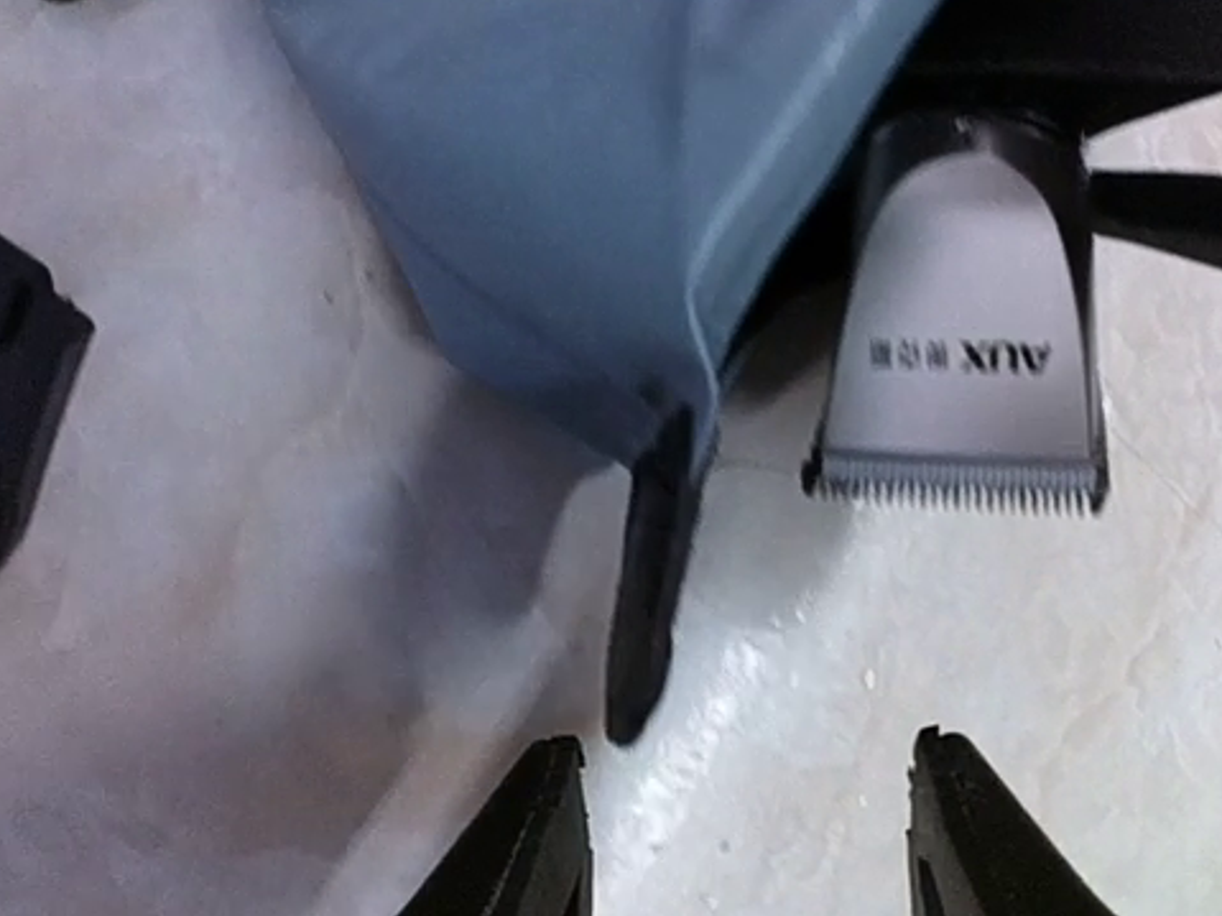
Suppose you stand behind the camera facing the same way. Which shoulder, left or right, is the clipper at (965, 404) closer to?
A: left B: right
B: right
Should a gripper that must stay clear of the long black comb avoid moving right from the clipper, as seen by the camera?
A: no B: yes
A: no
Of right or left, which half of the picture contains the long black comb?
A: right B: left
B: left
